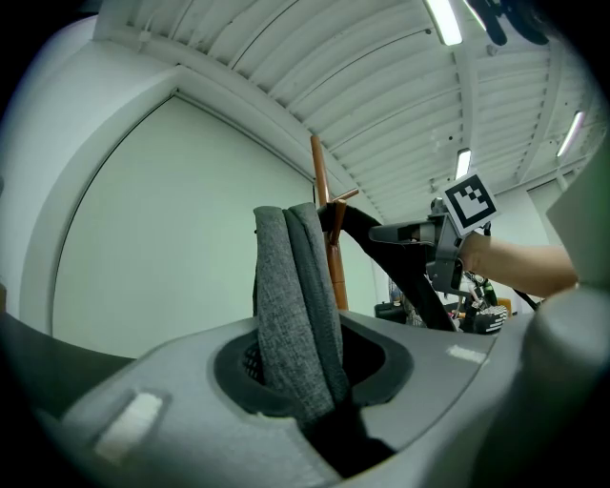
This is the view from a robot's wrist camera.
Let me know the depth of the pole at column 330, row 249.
283 millimeters
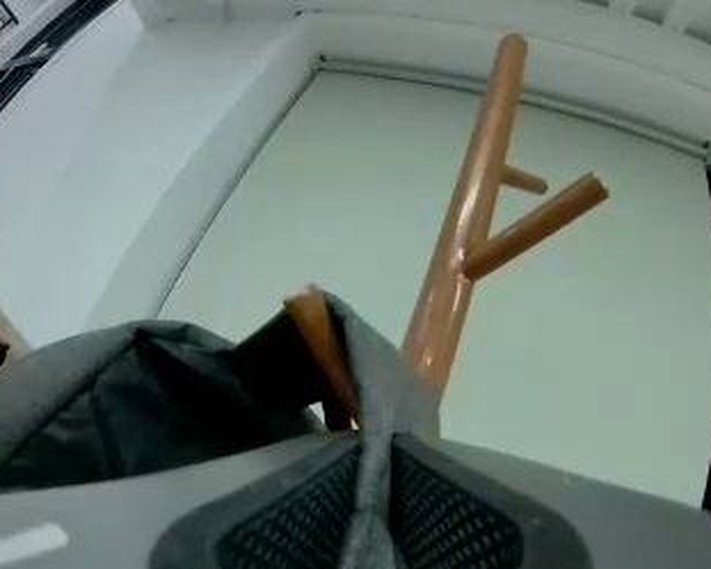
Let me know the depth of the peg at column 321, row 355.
144 millimeters
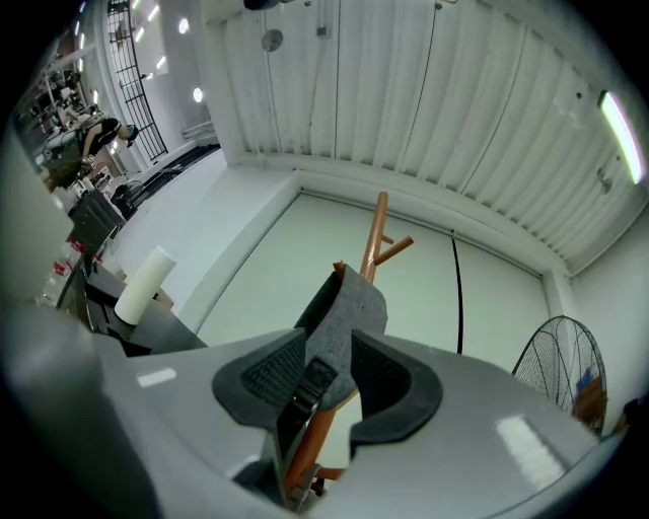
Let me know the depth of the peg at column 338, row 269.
252 millimeters
